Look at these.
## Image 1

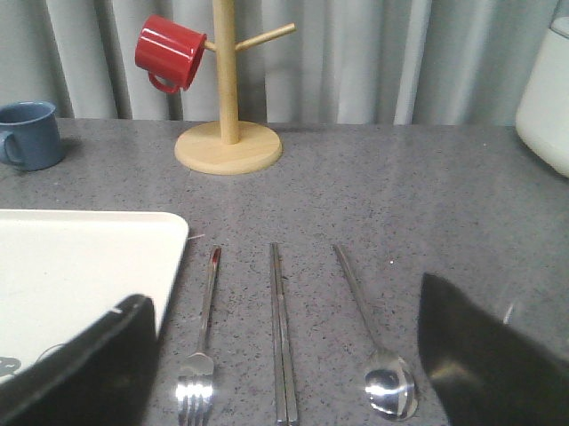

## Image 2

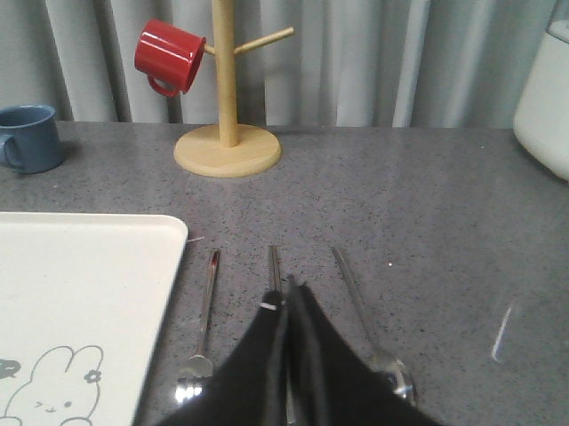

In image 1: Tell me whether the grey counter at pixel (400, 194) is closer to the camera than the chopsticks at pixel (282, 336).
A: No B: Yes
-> A
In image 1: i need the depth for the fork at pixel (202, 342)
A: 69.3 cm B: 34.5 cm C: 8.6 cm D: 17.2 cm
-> B
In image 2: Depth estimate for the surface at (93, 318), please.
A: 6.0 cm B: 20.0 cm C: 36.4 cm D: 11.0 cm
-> C
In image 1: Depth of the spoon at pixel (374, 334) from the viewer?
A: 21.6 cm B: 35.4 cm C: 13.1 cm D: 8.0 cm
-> B
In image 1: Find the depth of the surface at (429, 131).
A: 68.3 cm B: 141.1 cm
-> A
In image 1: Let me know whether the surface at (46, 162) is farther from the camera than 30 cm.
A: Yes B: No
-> A
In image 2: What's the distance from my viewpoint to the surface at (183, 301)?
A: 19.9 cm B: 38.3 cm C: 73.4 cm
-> B
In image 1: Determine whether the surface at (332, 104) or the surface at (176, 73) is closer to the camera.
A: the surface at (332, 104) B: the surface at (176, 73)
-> B
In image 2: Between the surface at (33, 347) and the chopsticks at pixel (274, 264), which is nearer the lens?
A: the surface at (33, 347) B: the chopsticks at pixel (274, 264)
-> A
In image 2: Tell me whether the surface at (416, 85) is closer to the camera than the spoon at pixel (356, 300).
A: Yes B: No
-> B
